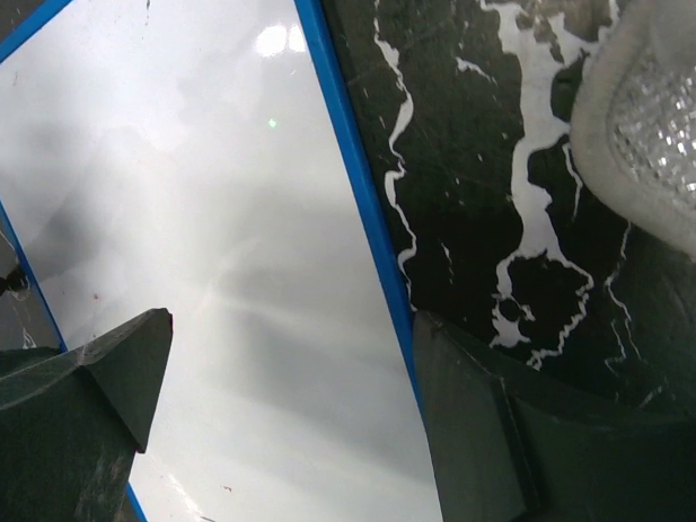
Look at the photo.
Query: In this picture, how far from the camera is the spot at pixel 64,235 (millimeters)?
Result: About 227 millimeters
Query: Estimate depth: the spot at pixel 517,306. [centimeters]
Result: About 13.9 centimeters
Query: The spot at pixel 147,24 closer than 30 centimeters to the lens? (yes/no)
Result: Yes
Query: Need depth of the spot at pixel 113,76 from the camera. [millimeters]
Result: About 178 millimeters
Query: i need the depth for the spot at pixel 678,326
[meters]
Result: About 0.123 meters
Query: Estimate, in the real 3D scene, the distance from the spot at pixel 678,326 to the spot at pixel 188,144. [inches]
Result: About 6.2 inches
